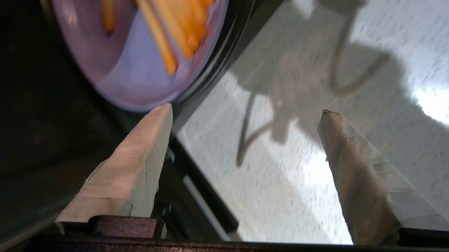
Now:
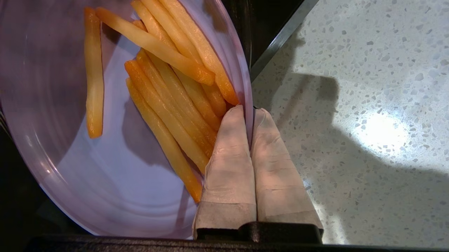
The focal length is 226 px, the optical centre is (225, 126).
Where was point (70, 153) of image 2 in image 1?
[115, 68]
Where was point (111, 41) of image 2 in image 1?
out of view
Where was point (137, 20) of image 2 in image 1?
out of view
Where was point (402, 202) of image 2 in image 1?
[412, 137]
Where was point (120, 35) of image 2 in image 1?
out of view
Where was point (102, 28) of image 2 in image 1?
out of view
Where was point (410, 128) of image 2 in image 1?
[435, 60]
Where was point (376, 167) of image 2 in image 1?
[391, 101]
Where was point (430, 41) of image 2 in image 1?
out of view
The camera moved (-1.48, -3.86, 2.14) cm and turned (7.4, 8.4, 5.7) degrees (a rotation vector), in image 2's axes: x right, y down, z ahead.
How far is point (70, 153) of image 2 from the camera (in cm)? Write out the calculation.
In image 1: (115, 68)
Lens distortion: small
Corrected for the turn = (115, 68) rotated by (-7.4, -8.4, -5.7) degrees = (69, 108)
Shift in y = 108 - 153 = -45 px
Pixels from centre = 108 - 126 = -18 px
Depth = (focal length × move down - pixels from centre × move ahead) / shift = (226 × (-3.86) - (-18) × 2.14) / (-45) = (-872.36 - (-38.52)) / (-45) = -833.84 / (-45) = 18.5 cm
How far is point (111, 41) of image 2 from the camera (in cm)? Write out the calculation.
In image 1: out of view, so can't triangulate
Depth ≈ 17.5 cm
